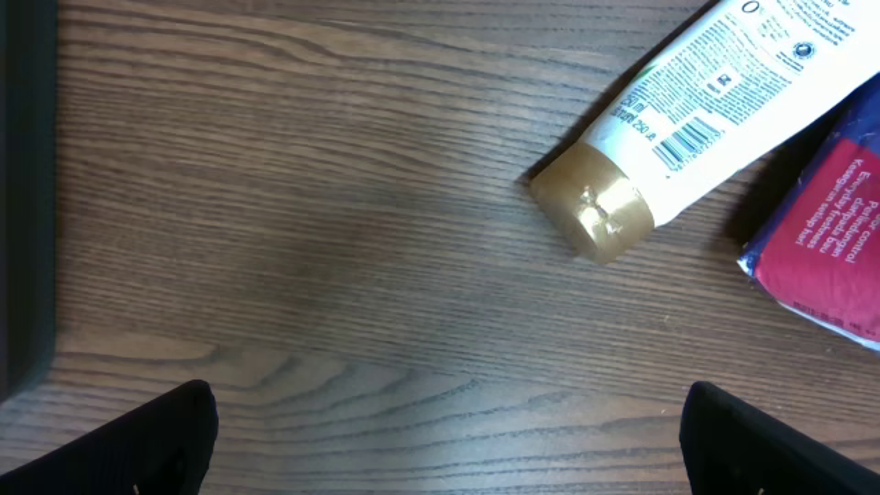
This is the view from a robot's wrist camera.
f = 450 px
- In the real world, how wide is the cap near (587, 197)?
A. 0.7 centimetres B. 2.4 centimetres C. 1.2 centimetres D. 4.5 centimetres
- D.
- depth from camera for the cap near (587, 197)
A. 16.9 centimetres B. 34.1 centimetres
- A.
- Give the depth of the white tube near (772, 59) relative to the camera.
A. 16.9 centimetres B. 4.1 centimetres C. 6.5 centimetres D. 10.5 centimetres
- A.
